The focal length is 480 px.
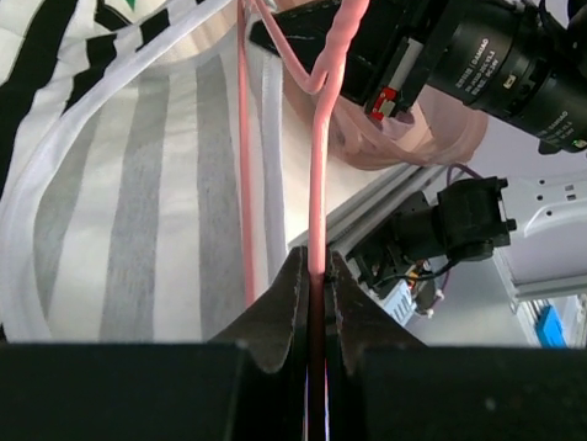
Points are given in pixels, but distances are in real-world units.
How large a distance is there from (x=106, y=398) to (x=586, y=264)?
0.904m

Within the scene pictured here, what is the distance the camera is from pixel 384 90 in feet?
0.838

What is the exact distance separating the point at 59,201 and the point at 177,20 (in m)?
0.115

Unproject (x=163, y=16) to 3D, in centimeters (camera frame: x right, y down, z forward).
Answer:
(-7.2, -11.3, 26.4)

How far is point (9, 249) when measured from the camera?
0.233 metres

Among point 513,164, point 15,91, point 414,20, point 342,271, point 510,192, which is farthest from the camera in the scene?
point 513,164

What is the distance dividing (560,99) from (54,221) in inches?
10.86

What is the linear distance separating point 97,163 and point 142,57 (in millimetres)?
70

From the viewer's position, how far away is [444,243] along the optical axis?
1.765 feet

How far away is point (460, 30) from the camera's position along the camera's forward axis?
23.5 centimetres

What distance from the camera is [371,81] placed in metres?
0.265

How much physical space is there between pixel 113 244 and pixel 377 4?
0.189m

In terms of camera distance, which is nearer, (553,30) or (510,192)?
(553,30)

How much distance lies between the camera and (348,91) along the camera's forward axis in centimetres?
27.7

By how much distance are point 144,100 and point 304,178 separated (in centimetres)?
22.9

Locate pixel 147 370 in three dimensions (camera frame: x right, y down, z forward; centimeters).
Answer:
(-1.0, 1.0, 3.4)

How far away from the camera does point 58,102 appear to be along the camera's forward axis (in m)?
0.275

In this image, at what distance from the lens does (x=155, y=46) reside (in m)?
0.247

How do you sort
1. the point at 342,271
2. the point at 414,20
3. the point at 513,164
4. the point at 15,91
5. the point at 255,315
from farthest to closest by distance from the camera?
the point at 513,164
the point at 15,91
the point at 414,20
the point at 342,271
the point at 255,315

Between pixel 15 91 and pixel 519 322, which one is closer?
pixel 15 91

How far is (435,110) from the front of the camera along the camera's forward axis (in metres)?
0.743

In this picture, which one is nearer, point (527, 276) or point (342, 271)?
point (342, 271)

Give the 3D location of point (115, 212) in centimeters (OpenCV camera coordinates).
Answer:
(-9.8, -0.5, 27.0)
